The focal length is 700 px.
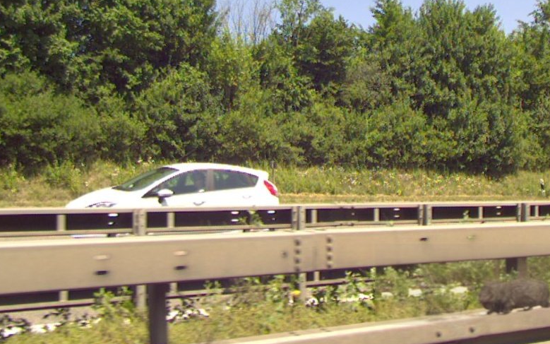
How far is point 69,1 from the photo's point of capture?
87.0 feet

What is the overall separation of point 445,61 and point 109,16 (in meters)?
17.3

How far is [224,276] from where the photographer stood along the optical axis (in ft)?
9.91

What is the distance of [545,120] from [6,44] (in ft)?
94.5

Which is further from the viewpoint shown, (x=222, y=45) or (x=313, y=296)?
(x=222, y=45)

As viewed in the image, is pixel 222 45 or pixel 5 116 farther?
pixel 222 45

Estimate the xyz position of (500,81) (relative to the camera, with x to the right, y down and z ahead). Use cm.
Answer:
(1256, -486, 3853)

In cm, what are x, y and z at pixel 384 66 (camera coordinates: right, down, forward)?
(557, -519, 3522)

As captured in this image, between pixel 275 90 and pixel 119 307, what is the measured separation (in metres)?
28.9

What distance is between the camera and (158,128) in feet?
91.2

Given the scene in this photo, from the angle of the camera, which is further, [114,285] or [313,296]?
[313,296]

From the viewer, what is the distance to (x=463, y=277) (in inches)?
179

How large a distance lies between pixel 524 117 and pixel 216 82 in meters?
19.4

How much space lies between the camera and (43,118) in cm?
2527

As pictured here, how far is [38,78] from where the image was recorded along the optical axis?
86.8 feet

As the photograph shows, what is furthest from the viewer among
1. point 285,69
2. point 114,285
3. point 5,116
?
point 285,69

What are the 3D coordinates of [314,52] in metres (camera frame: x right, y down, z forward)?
(1.92, -5.59, 33.71)

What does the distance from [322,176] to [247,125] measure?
1564 cm

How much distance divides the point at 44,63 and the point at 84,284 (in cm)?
2578

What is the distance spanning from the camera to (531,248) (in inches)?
155

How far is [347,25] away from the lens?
112 feet

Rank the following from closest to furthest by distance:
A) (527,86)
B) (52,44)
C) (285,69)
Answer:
(52,44) → (285,69) → (527,86)

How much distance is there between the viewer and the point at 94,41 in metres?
27.5
